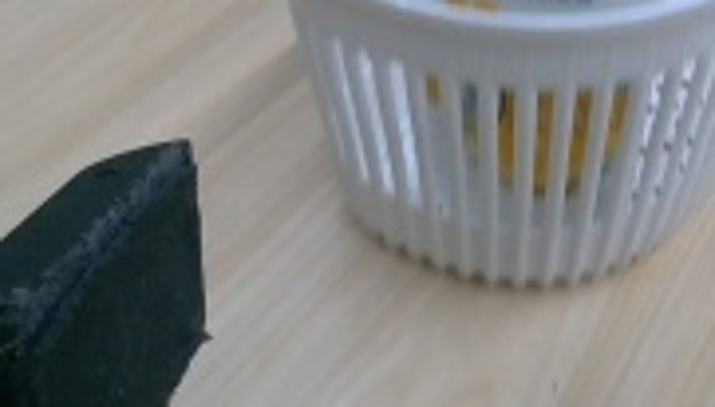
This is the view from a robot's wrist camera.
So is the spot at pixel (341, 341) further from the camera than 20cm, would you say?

Yes

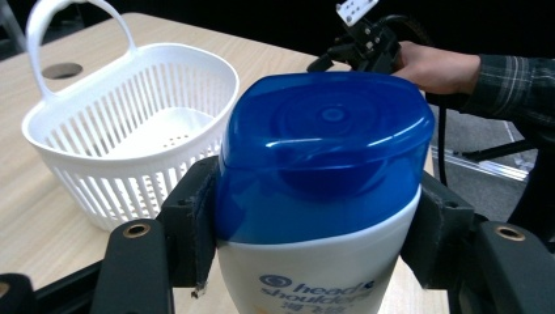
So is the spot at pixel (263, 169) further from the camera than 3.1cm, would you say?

Yes

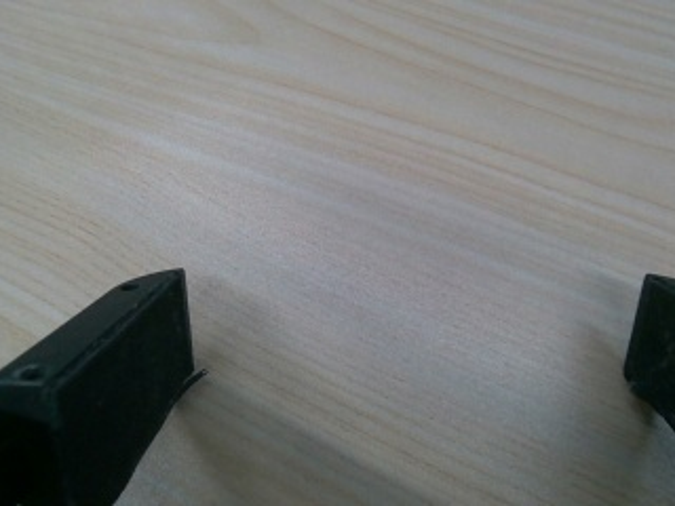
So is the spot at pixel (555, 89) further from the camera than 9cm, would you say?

Yes

